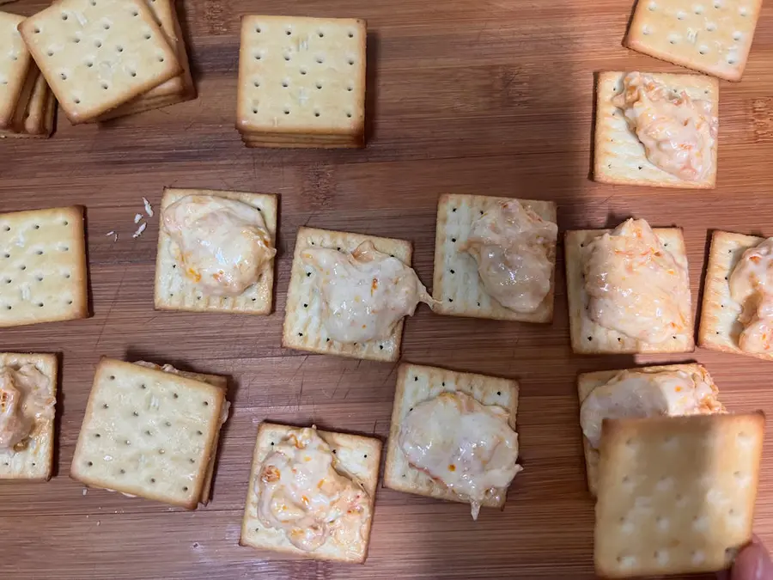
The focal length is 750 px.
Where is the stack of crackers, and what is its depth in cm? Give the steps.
Pixel: (301, 82)
Endpoints: (291, 18), (310, 147)
Size in pixels = sqrt((310 - 291)^2 + (147 - 18)^2) = 130 px
Real size ≈ 5.2 cm
Depth = focal length * real size / size in pixels = 750 * 5.2 / 130 = 30.0 cm
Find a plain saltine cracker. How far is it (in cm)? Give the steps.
Pixel: (148, 433)
Endpoints: (84, 419), (215, 448)
Size in pixels = sqrt((215 - 84)^2 + (448 - 419)^2) = 134 px
Real size ≈ 5.1 cm
Depth = focal length * real size / size in pixels = 750 * 5.1 / 134 = 28.5 cm
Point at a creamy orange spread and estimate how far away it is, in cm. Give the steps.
Pixel: (648, 398)
Endpoints: (580, 410), (715, 387)
Size in pixels = sqrt((715 - 580)^2 + (410 - 387)^2) = 137 px
Real size ≈ 5.2 cm
Depth = focal length * real size / size in pixels = 750 * 5.2 / 137 = 28.5 cm
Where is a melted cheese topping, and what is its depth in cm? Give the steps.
Pixel: (364, 291)
Endpoints: (301, 259), (433, 303)
Size in pixels = sqrt((433 - 301)^2 + (303 - 259)^2) = 139 px
Real size ≈ 5.4 cm
Depth = focal length * real size / size in pixels = 750 * 5.4 / 139 = 29.1 cm
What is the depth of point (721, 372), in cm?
29.8
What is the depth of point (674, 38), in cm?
31.1
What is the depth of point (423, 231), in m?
0.304
